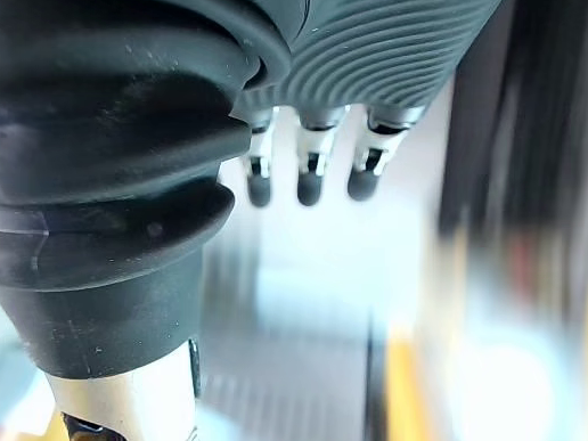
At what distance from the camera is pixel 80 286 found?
0.193 ft

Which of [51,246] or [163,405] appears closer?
[51,246]

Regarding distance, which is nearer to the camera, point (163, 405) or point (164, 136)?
point (164, 136)

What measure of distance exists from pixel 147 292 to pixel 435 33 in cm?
10.3

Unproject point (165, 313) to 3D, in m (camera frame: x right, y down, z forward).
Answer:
(-0.031, 0.022, 0.079)

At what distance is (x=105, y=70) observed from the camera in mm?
50

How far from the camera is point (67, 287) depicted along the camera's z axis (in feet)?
0.190

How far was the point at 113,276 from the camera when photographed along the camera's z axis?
5.9cm

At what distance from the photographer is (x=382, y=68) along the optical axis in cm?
12.2

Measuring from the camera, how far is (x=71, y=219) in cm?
5.6

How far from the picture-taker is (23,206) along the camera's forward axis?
5.4cm

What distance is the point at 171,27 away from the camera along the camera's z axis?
55 mm

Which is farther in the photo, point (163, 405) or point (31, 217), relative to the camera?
point (163, 405)

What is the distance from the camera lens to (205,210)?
6.9cm

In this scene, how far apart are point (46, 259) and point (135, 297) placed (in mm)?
21

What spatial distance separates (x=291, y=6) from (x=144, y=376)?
93 mm

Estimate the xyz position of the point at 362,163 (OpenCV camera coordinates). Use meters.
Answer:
(0.036, -0.030, 0.191)

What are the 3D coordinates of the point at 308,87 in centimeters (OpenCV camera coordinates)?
(0.5, -5.1, 13.7)

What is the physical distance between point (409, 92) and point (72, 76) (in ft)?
0.390

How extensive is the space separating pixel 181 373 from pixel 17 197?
64mm
